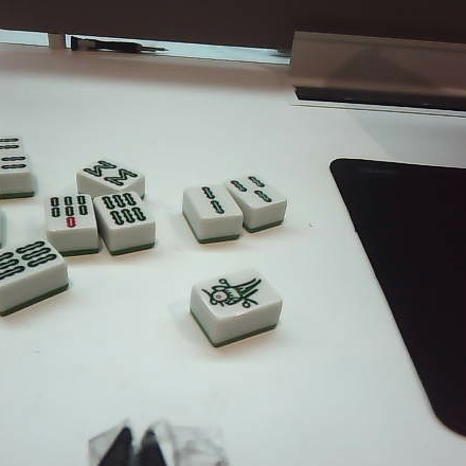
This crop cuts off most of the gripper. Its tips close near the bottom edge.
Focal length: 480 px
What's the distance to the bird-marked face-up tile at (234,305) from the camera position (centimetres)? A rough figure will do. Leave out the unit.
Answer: 26
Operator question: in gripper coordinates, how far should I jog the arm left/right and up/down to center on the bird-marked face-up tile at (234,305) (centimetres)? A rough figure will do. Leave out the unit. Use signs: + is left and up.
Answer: (-4, -7)
